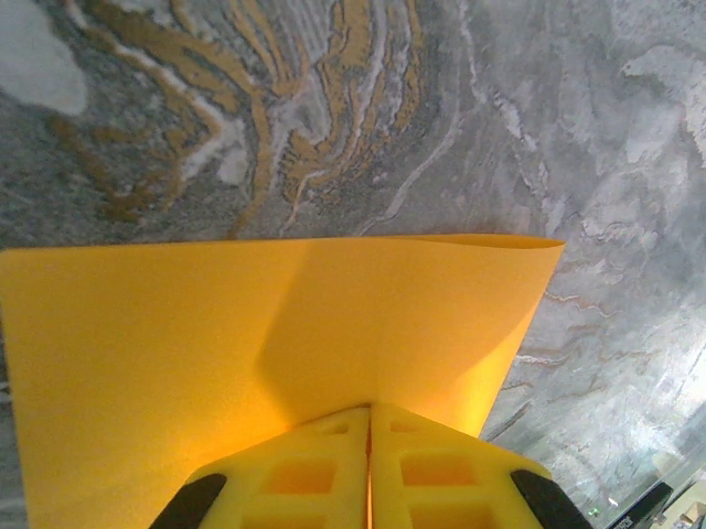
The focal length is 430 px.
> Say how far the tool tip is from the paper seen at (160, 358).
5.0cm
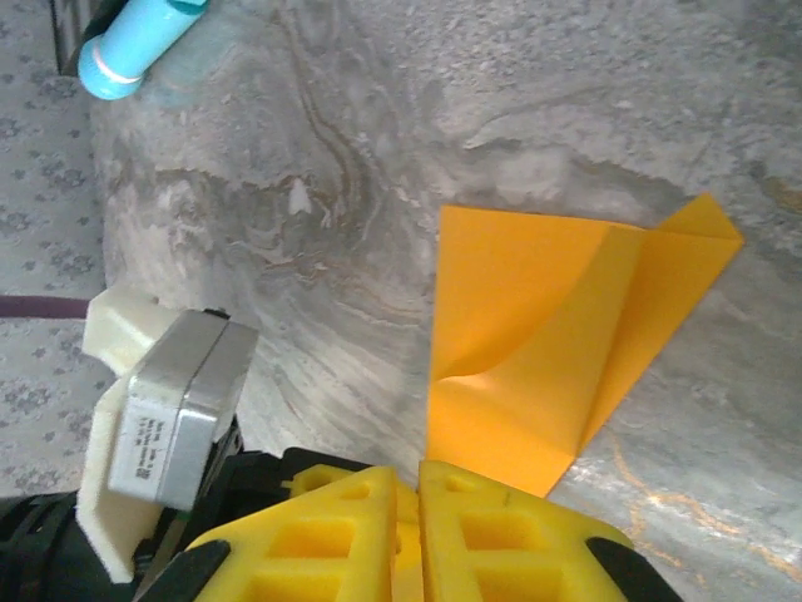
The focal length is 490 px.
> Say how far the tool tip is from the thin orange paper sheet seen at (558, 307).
6.9cm
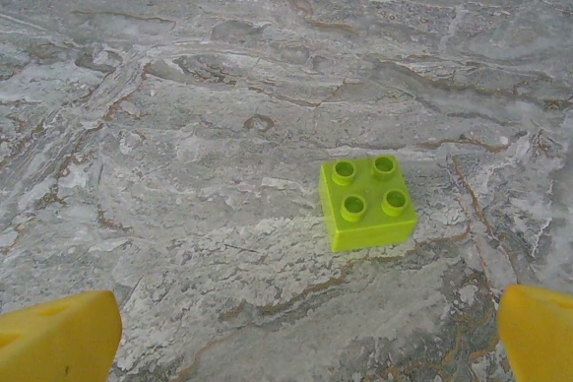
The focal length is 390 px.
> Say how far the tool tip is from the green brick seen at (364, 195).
6.5cm
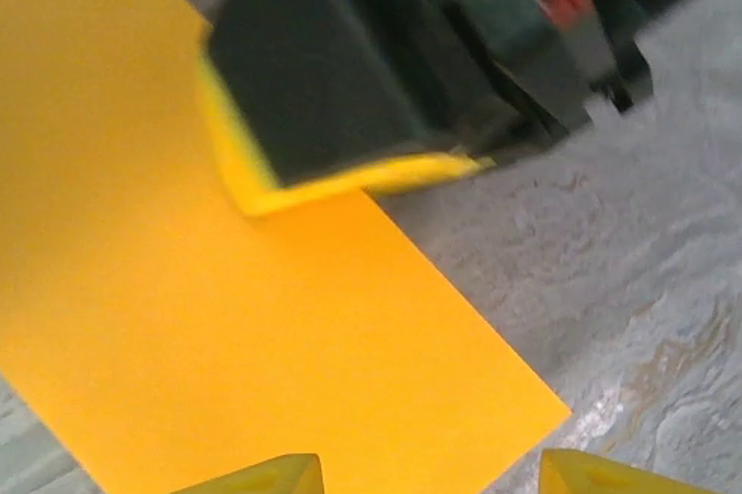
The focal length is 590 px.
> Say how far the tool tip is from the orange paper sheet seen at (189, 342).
8.2cm
